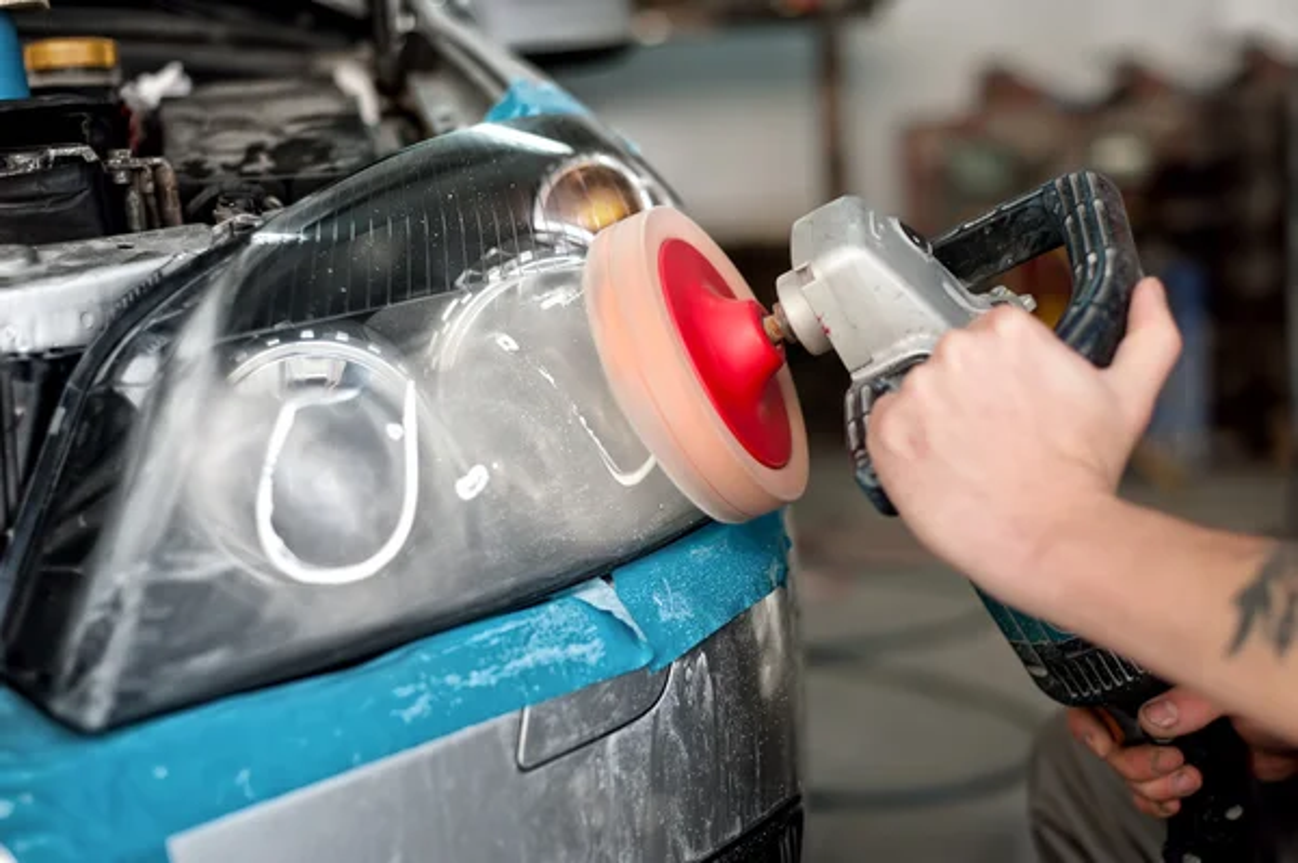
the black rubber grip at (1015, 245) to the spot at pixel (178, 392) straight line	0.450 m
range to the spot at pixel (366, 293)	0.985 m
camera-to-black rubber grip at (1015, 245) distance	1.045 m
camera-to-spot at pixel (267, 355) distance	0.949 m
